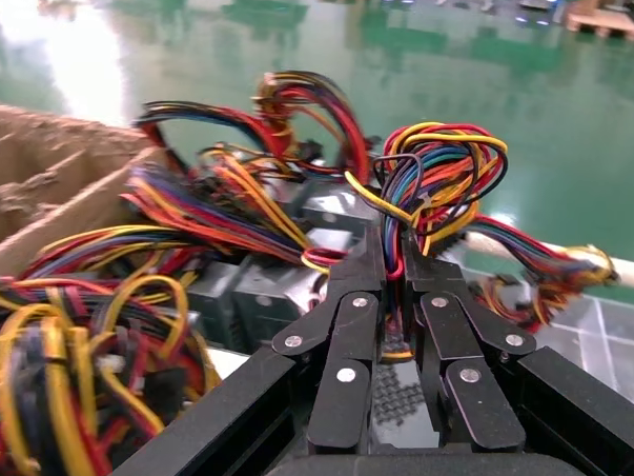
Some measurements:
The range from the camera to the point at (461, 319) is 10.6cm.
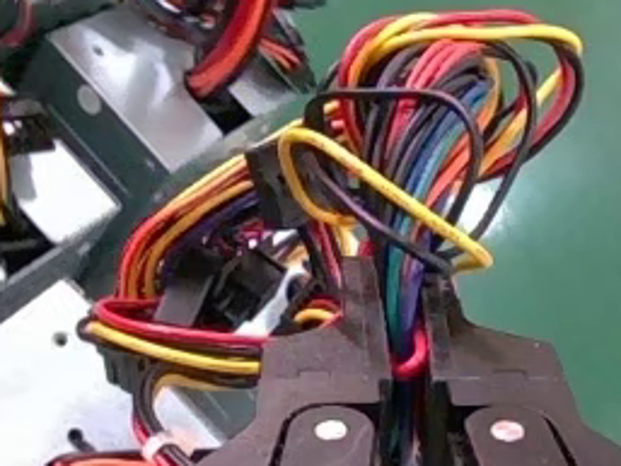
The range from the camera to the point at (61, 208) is 33.7cm.
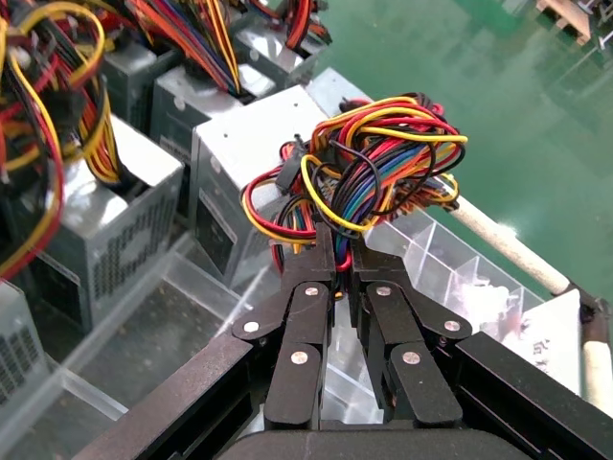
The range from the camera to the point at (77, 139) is 21.1cm.
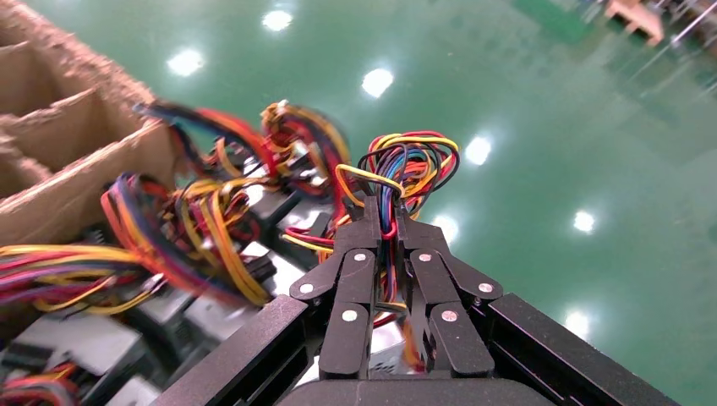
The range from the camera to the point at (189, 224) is 28.3cm.
